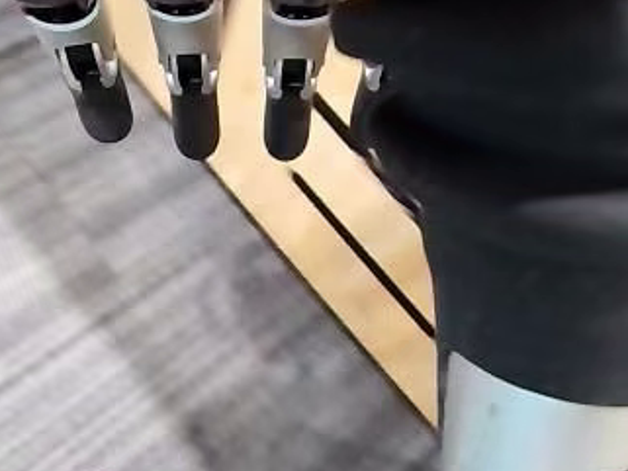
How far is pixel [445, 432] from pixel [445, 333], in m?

0.023

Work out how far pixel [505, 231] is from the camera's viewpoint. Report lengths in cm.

7.4

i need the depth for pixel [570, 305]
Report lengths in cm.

7.7

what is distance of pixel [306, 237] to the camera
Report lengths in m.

0.689

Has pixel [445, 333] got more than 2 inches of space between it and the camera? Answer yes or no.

Yes.

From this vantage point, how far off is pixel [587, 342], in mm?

80

